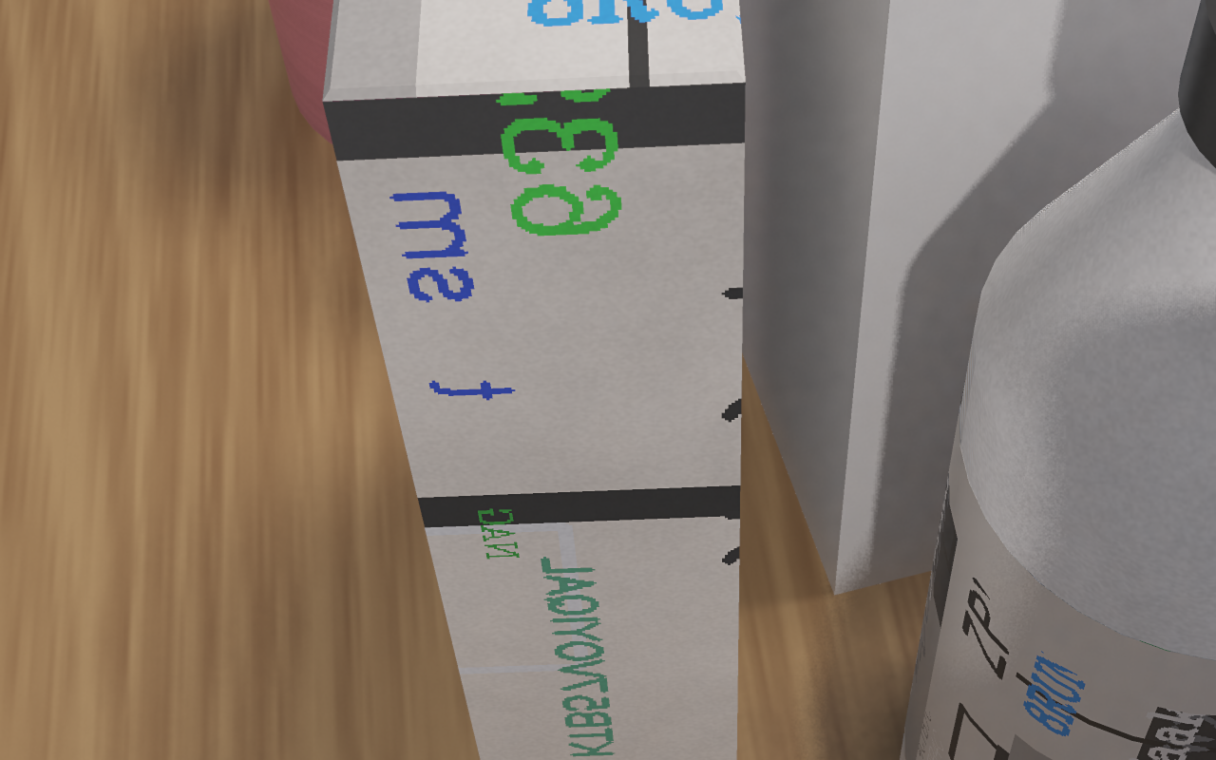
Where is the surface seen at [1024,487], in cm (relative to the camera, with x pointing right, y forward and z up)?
(4.7, 21.1, -1.2)

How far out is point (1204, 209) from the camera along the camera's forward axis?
18.7 centimetres

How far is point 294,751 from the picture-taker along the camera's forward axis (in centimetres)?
32.6

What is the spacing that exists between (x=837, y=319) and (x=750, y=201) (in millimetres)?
49

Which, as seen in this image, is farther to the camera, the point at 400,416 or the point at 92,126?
the point at 92,126

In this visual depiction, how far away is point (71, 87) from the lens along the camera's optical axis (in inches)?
16.86

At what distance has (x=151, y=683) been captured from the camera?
0.34 meters

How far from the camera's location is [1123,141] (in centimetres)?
25.8

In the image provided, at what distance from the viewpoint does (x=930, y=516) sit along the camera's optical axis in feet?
1.07

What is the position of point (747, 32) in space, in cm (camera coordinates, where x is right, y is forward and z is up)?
(2.3, 30.4, 5.6)

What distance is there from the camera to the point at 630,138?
0.594ft

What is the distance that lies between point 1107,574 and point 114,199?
26.4cm

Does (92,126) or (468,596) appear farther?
(92,126)

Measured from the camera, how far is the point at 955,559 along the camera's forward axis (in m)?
0.24

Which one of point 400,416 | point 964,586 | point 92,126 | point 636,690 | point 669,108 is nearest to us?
point 669,108

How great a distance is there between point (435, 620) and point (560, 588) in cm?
9.5

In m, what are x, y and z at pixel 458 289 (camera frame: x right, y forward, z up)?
(-0.016, 0.199, 0.010)

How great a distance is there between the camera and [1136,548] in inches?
7.95

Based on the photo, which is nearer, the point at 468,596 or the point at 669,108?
the point at 669,108

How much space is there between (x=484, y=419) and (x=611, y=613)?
48 millimetres

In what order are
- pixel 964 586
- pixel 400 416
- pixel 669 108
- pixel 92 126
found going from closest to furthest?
pixel 669 108 < pixel 400 416 < pixel 964 586 < pixel 92 126

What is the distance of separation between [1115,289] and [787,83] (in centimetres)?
9.9

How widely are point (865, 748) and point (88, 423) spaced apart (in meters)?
0.17
